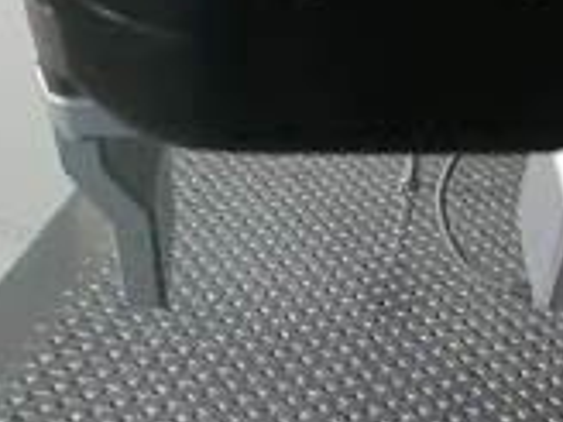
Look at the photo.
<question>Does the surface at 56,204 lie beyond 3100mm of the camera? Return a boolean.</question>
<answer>false</answer>
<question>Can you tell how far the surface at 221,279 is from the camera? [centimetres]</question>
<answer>75.2cm</answer>
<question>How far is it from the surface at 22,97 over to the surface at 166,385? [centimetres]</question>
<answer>115.3cm</answer>
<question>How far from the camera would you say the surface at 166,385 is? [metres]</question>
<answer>0.656m</answer>
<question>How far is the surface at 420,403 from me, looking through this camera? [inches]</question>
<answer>26.1in</answer>
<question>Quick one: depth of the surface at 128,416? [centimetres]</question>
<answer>63.1cm</answer>
